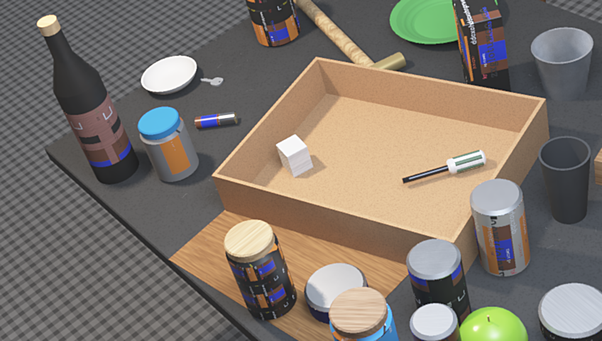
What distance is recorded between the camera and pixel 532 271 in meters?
1.30

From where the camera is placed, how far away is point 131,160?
1.65m

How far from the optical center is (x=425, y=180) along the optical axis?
147.2 cm

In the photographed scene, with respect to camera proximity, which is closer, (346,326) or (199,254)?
(346,326)

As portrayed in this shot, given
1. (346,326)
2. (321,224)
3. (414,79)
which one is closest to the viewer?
(346,326)

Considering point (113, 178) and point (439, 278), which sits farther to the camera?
point (113, 178)

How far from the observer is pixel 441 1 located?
5.930 ft

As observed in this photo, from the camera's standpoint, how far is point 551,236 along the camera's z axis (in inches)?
52.76

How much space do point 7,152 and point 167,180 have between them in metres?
1.71

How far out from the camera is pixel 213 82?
1794mm

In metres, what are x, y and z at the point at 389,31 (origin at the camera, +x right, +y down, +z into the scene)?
(0.158, -0.249, 1.787)

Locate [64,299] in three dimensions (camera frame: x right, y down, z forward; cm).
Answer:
(-61.5, 33.6, 259.8)

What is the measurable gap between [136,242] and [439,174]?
1396 mm

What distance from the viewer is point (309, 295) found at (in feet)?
4.32

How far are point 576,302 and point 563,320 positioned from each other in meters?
0.03

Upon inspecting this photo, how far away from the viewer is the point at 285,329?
4.356 ft

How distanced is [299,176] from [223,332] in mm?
936
